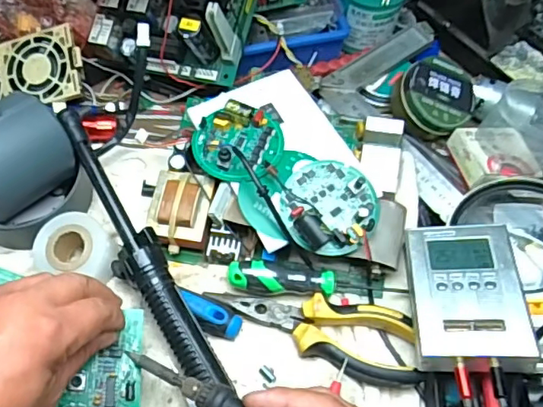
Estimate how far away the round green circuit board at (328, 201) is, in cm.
41.3
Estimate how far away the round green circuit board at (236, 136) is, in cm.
43.5
